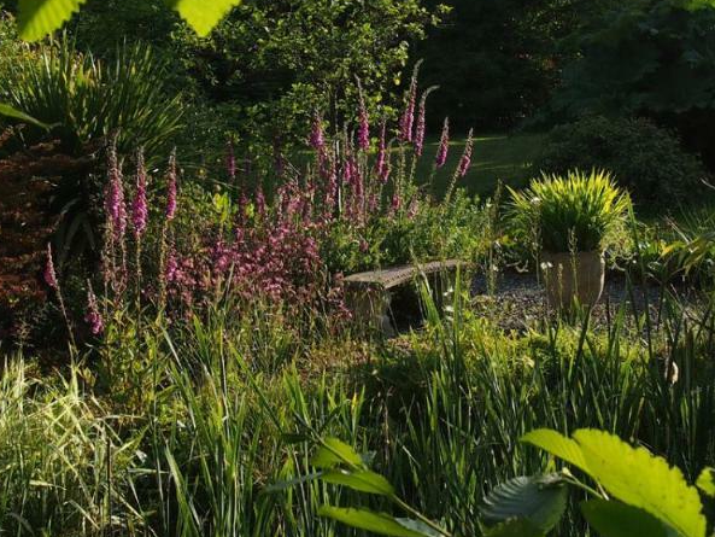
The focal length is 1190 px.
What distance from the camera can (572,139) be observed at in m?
13.0

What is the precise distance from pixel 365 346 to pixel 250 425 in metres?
1.43

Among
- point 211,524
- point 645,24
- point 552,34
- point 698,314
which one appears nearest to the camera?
point 211,524

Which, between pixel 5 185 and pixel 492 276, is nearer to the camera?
pixel 492 276

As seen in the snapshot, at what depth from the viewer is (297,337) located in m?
4.86

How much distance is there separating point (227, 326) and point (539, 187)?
16.8 feet

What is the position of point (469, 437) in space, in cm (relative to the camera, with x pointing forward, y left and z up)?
(264, -25, -37)

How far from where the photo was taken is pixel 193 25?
0.58m

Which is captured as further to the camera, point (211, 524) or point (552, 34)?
point (552, 34)

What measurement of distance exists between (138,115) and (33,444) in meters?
5.56

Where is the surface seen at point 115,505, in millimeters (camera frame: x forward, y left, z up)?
(3640, 728, -710)

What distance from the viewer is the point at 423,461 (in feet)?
9.52

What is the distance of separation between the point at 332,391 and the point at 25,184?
4332mm

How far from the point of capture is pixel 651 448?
280 cm

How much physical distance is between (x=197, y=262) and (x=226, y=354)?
1.39m

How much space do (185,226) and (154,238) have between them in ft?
0.60

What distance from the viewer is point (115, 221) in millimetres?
5388

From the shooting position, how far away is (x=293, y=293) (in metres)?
5.83

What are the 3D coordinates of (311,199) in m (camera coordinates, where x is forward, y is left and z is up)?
(7.19, 0.27, 0.41)

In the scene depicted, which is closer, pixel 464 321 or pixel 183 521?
pixel 183 521

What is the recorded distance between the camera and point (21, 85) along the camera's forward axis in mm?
9001

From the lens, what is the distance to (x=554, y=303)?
6993mm

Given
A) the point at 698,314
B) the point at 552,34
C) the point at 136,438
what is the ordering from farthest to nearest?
the point at 552,34
the point at 698,314
the point at 136,438
